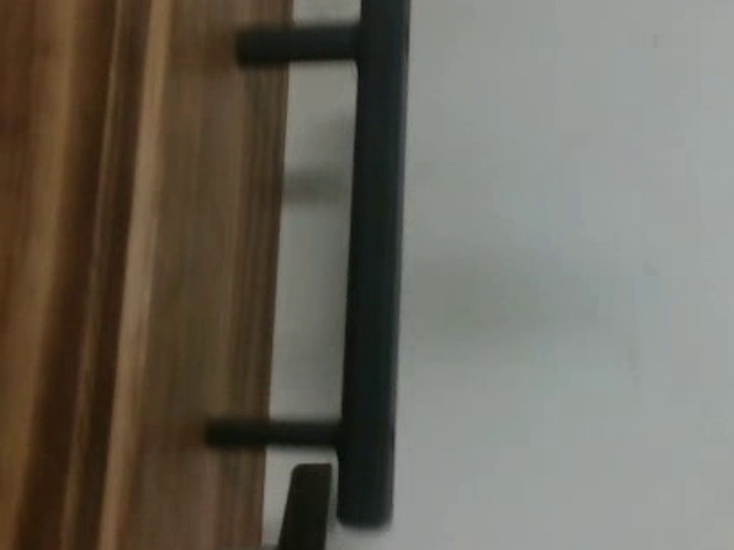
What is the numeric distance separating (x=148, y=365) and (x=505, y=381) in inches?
5.41

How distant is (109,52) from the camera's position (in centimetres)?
28.4

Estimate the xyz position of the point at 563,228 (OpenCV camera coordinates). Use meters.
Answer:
(0.069, -0.016, 0.377)

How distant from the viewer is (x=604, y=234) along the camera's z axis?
0.37m

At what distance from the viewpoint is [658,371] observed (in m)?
0.36

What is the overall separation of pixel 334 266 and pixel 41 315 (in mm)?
146

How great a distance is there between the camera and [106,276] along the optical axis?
0.27 meters

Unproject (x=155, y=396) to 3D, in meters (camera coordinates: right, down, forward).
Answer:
(-0.055, 0.032, 0.280)

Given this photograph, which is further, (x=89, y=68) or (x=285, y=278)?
(x=285, y=278)

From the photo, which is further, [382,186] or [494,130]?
[494,130]

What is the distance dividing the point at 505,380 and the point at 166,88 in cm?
15.1

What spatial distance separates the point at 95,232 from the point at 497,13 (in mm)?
199

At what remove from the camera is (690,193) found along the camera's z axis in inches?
14.62

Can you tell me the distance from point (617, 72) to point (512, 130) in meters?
0.04

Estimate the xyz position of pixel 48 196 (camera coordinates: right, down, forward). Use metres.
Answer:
(-0.079, -0.020, 0.273)

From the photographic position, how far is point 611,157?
381 mm

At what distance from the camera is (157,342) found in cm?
28.3

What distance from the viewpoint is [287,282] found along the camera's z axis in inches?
15.50

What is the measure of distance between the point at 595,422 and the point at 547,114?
113mm

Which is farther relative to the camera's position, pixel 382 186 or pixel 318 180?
pixel 318 180

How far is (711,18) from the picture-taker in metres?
0.39
